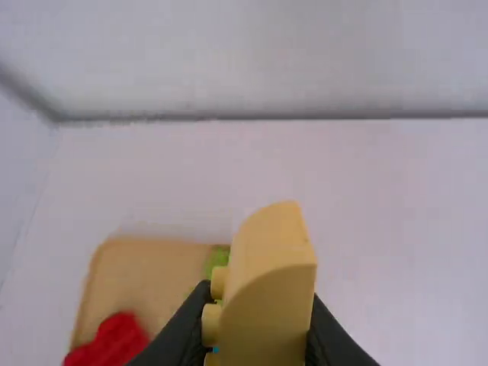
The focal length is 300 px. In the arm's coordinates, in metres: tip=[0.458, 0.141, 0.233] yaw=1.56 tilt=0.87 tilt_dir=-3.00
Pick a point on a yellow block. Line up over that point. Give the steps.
Yellow block: pixel (271, 289)
Spot straight below the gripper: (252, 293)
Error right in the image ≈ 0.010 m
Error up in the image ≈ -0.002 m
Image right, in the arm's axes = (cos(yaw), sin(yaw)) = (cos(1.56), sin(1.56)) = (0.011, 1.000)
Image up, in the arm's axes = (-sin(yaw), cos(yaw)) = (-1.000, 0.011)
Move = error right * image right + error up * image up = 0.010 * (0.011, 1.000) + (-0.002) * (-1.000, 0.011) = (0.002, 0.010) m
New position = tip + move = (0.458, 0.141) + (0.002, 0.010) = (0.460, 0.151) m
Length of the move = sqrt(0.002^2 + 0.010^2) = 0.010 m
Already lined up (within 0.02 m)? 0.010 < 0.02, so yes
